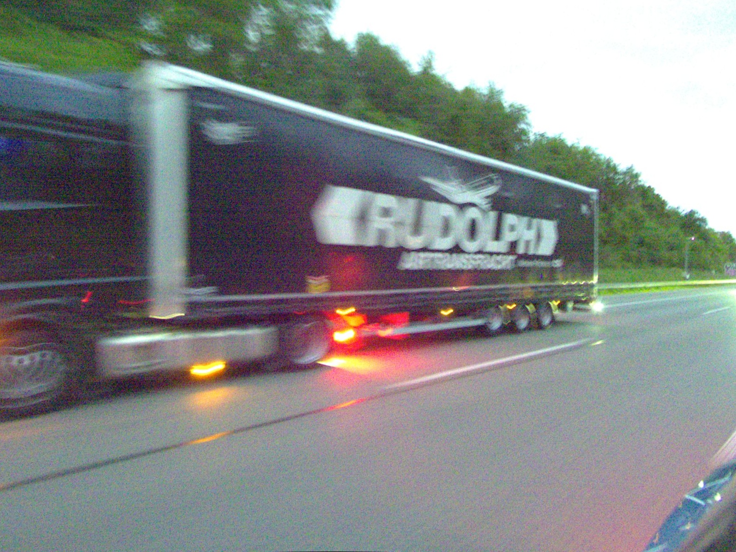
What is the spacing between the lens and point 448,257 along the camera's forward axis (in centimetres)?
940

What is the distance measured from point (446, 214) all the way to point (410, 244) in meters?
1.28

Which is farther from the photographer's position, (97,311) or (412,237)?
(412,237)

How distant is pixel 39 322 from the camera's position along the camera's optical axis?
4508 millimetres

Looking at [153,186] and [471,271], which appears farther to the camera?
[471,271]

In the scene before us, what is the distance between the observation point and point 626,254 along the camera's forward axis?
65.0 meters

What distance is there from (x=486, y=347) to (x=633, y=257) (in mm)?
65435

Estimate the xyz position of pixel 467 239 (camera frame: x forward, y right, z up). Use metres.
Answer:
(9.88, 2.09, 0.75)

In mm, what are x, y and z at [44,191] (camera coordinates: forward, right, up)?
(5095, -3803, 963)

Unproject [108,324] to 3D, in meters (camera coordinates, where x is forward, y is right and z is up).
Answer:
(5.12, -3.02, -0.55)

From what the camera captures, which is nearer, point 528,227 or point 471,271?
point 471,271

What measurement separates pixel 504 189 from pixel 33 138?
30.5 ft

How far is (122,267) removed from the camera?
509 cm

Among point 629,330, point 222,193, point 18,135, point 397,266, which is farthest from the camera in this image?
point 629,330

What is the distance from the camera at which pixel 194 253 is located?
6.26 m

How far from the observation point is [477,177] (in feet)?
33.3

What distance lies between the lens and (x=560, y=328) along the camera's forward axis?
508 inches

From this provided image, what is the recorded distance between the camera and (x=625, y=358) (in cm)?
849

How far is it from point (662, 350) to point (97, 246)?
9981 millimetres

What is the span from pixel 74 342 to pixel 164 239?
1483 mm

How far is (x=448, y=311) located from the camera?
9.74 meters

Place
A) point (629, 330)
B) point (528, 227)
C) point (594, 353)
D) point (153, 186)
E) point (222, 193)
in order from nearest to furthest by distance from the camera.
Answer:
point (153, 186), point (222, 193), point (594, 353), point (528, 227), point (629, 330)

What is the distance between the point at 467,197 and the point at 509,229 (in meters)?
1.72
